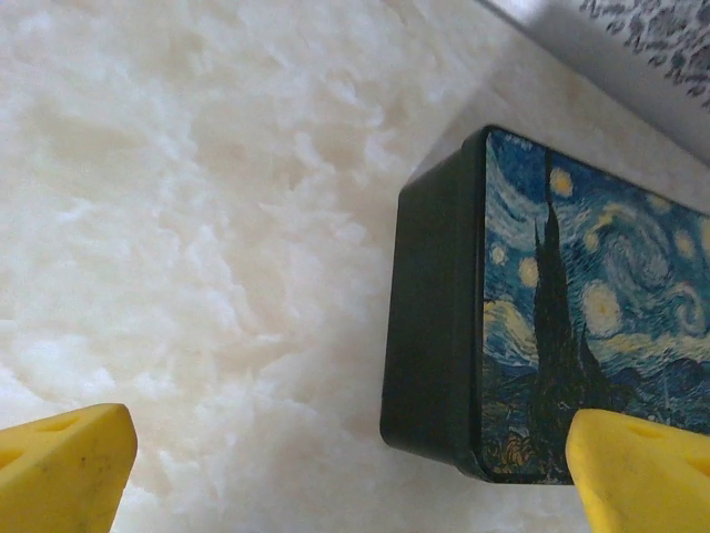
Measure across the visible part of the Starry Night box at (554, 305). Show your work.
Physical span ≈ 17.6 cm
Opposite edges: (540, 483), (567, 157)
Span in the image = sqrt((567 - 540)^2 + (483 - 157)^2) = 327 px
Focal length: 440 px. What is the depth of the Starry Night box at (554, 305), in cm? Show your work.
Depth = focal length * physical span / span in the image = 440 * 17.6 / 327 = 23.7 cm
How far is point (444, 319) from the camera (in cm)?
22.5
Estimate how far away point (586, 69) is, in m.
0.431
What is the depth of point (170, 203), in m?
0.238
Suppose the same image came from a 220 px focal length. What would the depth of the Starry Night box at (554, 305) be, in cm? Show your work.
Depth = focal length * physical span / span in the image = 220 * 17.6 / 327 = 11.8 cm
